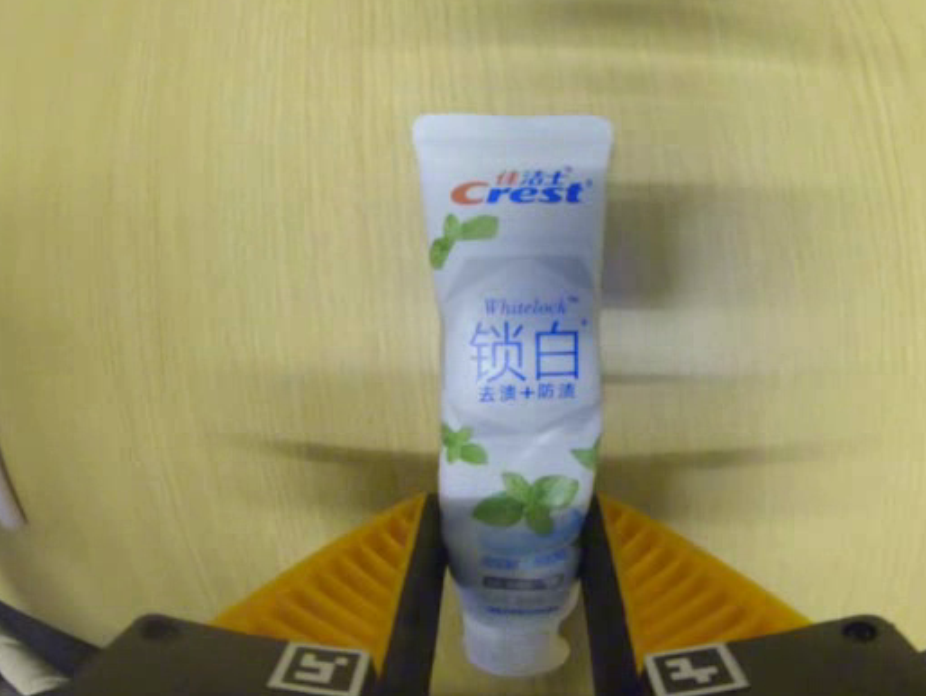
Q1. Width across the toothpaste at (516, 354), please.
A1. About 3.2 centimetres, judging by the image.

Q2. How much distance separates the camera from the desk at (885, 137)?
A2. Somewhere near 13.4 centimetres.

